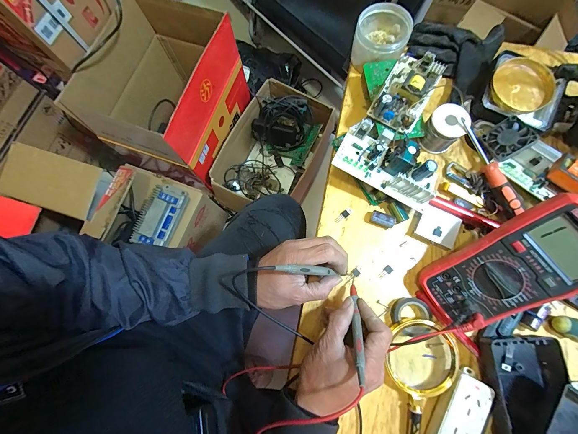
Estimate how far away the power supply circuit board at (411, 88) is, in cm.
39.4
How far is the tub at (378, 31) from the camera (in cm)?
43.7
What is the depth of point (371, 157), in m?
0.353
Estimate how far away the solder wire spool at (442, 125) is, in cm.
40.6
